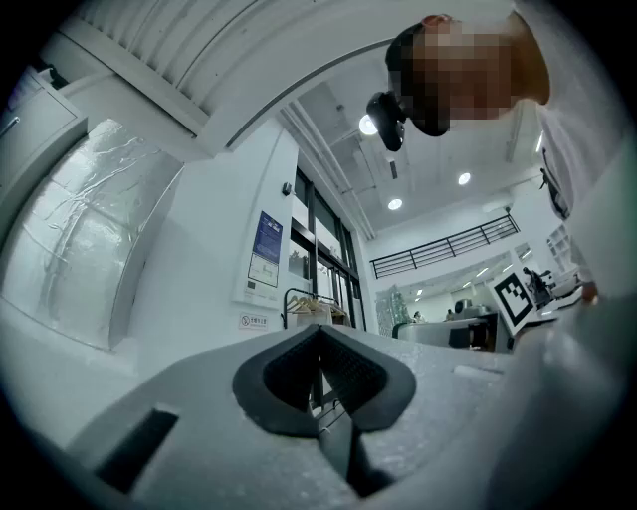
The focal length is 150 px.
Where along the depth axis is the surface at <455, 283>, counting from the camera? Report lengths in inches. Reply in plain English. In this image, the depth of the surface at <455, 283> is roughly 189.4 in.
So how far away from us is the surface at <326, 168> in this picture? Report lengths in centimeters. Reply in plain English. The estimated depth of the surface at <326, 168> from the camera is 367.7 cm.
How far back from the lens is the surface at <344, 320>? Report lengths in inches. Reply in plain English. The distance from the camera to the surface at <344, 320> is 68.5 in.
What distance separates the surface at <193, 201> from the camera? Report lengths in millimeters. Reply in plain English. Along the camera's viewing axis, the surface at <193, 201> is 819 mm out.
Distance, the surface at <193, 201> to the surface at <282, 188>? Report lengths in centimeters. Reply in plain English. The real-world distance between the surface at <193, 201> and the surface at <282, 188> is approximately 118.8 cm.
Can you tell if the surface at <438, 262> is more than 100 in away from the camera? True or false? True
